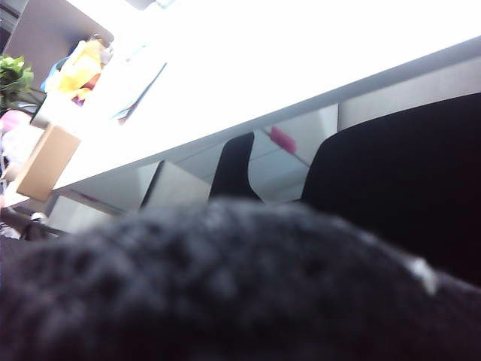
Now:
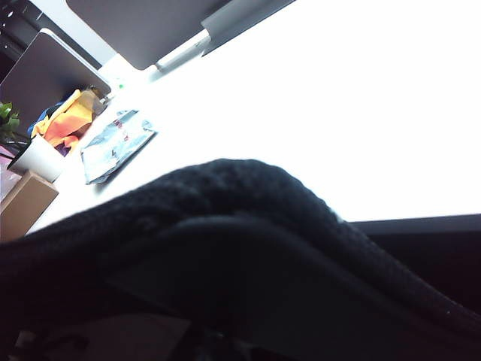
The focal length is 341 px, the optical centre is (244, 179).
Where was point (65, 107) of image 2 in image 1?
[74, 60]
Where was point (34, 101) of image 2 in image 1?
[42, 57]
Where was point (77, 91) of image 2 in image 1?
[83, 42]
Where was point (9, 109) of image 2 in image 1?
[21, 63]
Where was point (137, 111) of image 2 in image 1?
[145, 46]
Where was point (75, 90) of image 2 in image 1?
[80, 41]
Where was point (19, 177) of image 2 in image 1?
[42, 131]
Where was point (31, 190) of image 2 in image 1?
[57, 138]
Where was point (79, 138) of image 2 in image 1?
[91, 89]
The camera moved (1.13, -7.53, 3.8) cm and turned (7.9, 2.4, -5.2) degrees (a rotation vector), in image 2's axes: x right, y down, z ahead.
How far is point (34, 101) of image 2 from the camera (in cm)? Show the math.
Match in image 1: (42, 57)
Lens distortion: small
Corrected for the turn = (42, 57) rotated by (-7.9, -2.4, 5.2) degrees = (41, 88)
Disparity in y = 88 - 101 = -13 px
Pixels from centre = 88 - 179 = -91 px
Depth = (focal length * move down - pixels from centre * move ahead) / disparity = (341 * (-7.53) - (-91) * 3.8) / (-13) = (-2567.73 - (-345.8)) / (-13) = -2221.93 / (-13) = 170.9 cm
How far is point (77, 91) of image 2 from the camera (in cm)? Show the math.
Match in image 1: (83, 42)
Lens distortion: small
Corrected for the turn = (83, 42) rotated by (-7.9, -2.4, 5.2) degrees = (84, 78)
Disparity in y = 78 - 91 = -13 px
Pixels from centre = 78 - 179 = -101 px
Depth = (focal length * move down - pixels from centre * move ahead) / disparity = (341 * (-7.53) - (-101) * 3.8) / (-13) = (-2567.73 - (-383.8)) / (-13) = -2183.93 / (-13) = 168.0 cm
